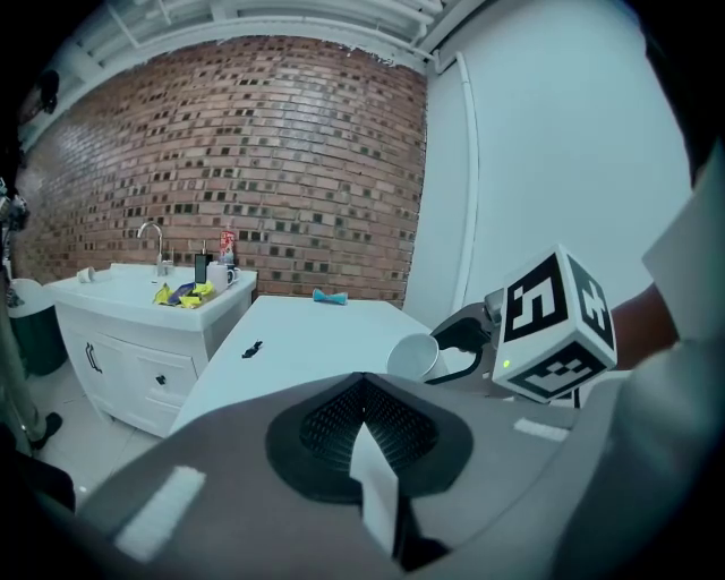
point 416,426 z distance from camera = 6.2 centimetres
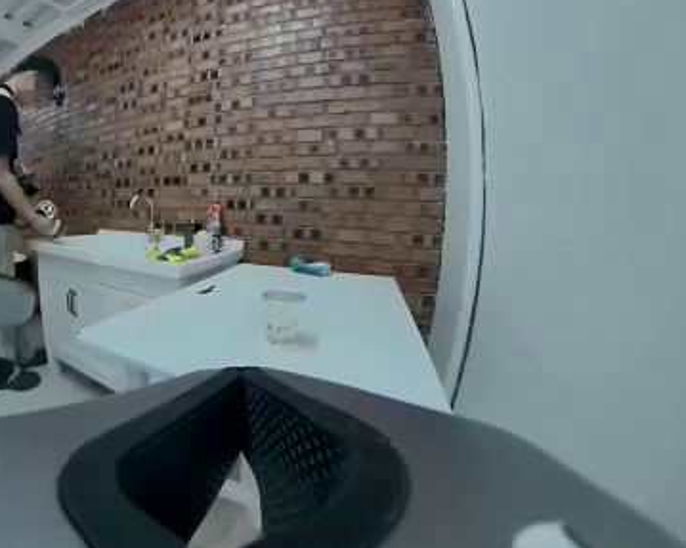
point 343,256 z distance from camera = 122.7 centimetres
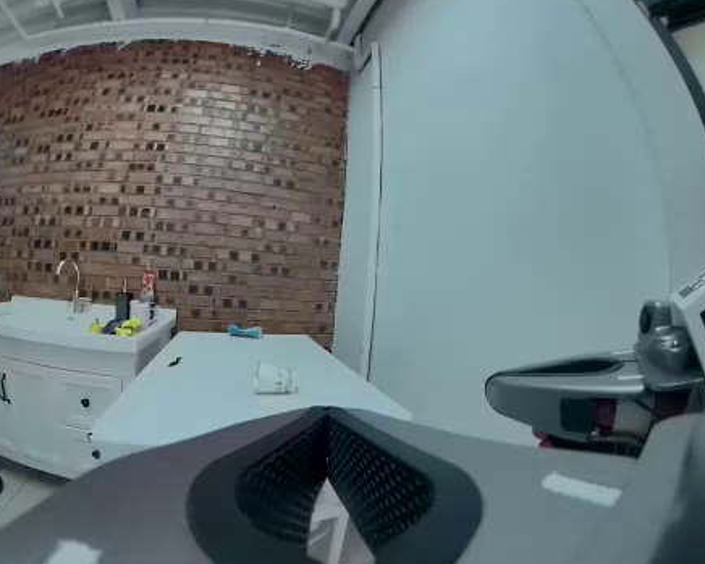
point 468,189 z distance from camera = 62.2 centimetres
